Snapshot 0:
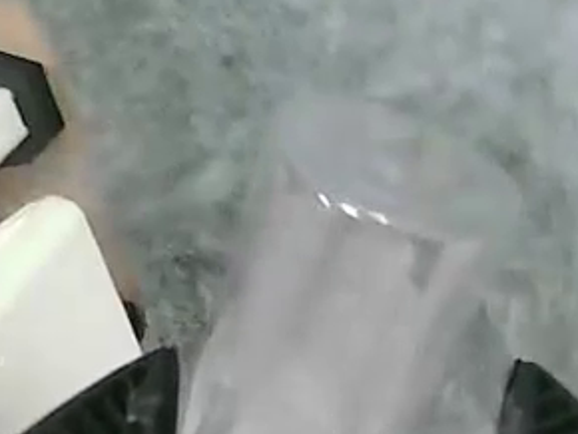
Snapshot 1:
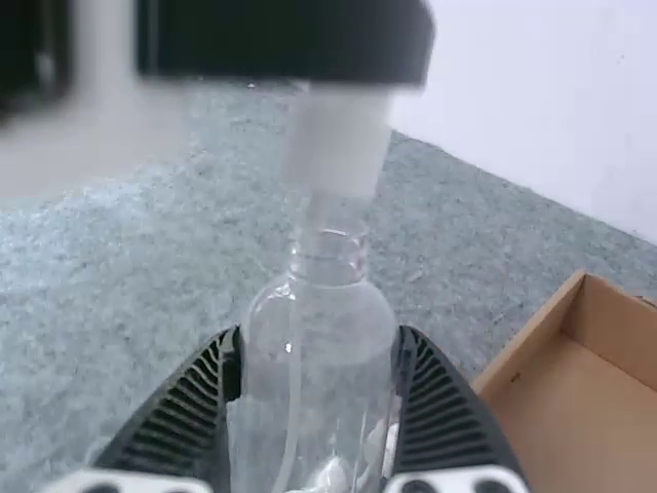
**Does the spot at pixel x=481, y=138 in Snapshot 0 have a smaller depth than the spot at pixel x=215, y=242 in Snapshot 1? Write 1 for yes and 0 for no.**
1

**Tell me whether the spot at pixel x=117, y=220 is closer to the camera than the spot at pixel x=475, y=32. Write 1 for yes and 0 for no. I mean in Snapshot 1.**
1

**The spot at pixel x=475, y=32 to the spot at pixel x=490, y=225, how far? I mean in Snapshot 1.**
166 millimeters

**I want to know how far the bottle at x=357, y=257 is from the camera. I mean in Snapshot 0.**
173 millimeters

